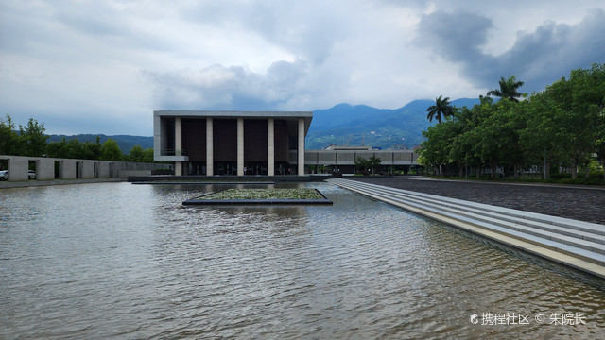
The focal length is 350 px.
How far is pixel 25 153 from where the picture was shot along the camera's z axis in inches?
2386

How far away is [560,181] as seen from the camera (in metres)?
38.1

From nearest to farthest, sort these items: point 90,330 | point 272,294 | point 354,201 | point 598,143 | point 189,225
point 90,330 → point 272,294 → point 189,225 → point 354,201 → point 598,143

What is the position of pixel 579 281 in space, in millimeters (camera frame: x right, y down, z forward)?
(4627, 1868, 5863)

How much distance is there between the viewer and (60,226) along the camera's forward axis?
1137 cm

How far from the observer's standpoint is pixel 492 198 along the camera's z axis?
18.7 metres

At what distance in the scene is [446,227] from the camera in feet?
38.0

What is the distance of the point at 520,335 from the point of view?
13.1ft

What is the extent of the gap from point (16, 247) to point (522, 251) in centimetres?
1179

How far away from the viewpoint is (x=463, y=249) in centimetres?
823

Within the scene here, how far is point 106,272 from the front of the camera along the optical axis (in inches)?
249

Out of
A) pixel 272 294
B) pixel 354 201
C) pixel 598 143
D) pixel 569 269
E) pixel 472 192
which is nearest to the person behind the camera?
pixel 272 294

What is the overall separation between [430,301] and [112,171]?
68.6m

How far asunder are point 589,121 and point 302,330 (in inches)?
1434

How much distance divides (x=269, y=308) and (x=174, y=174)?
2530 inches

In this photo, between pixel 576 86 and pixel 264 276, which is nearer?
pixel 264 276

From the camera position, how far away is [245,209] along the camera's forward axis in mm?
16672

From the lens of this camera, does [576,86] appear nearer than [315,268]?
No

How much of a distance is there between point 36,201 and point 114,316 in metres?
20.0

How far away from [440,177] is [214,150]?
43.3m

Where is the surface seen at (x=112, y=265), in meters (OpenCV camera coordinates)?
(-3.66, 1.84, 6.75)

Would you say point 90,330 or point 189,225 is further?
point 189,225

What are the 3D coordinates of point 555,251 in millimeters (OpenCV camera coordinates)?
(5631, 1821, 7828)
